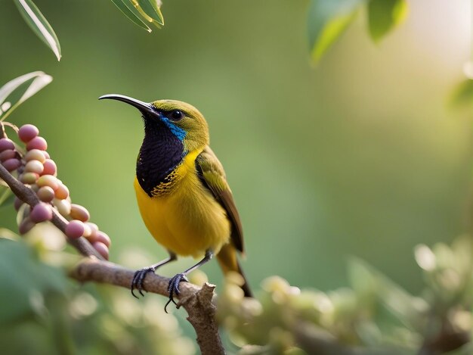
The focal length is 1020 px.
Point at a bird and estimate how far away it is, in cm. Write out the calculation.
Position in the image: (183, 192)
Opposite edges: (158, 100), (244, 295)
Apparent span = √((244 - 158)² + (295 - 100)²) = 213 px
Real span ≈ 10.3 cm
Distance from the camera = focal length × real span / apparent span = 1020 × 10.3 / 213 = 49.3 cm
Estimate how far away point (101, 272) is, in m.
0.433
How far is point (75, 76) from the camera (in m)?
0.665
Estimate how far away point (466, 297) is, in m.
0.367
